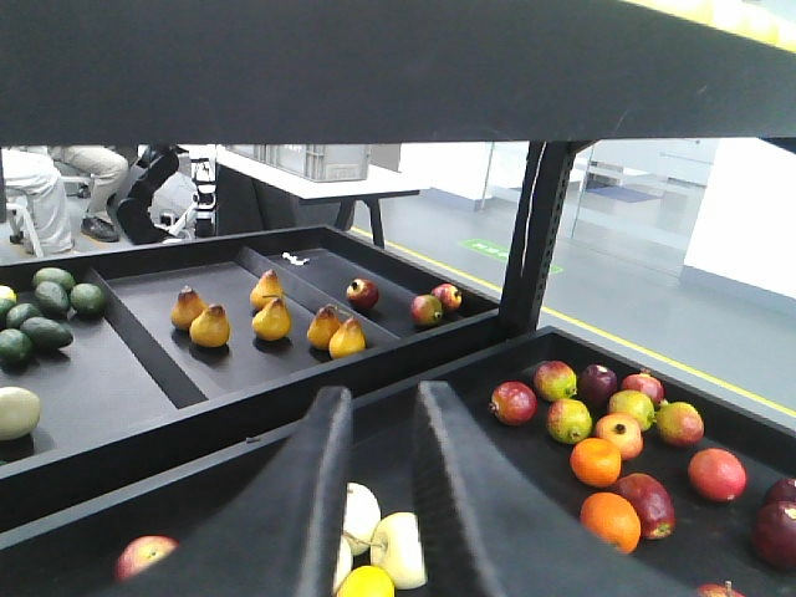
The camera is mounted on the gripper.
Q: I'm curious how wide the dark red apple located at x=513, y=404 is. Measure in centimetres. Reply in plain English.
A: A gripper closing on the dark red apple located at x=513, y=404 needs an opening of about 7.6 centimetres.
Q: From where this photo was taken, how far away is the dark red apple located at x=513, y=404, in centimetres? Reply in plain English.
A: The dark red apple located at x=513, y=404 is at a depth of 105.8 centimetres.
